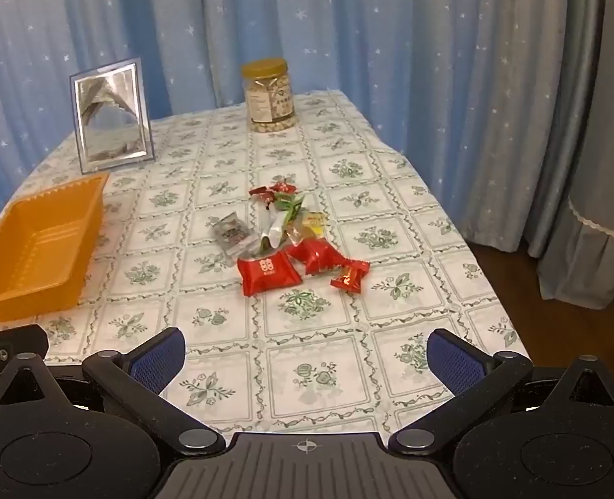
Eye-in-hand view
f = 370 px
- the point at [199, 268] range from camera: 44.5 cm.
- depth at the point at [393, 371]: 31.5 cm.
- farther target (the point at [509, 45], the point at [248, 91]): The point at [509, 45].
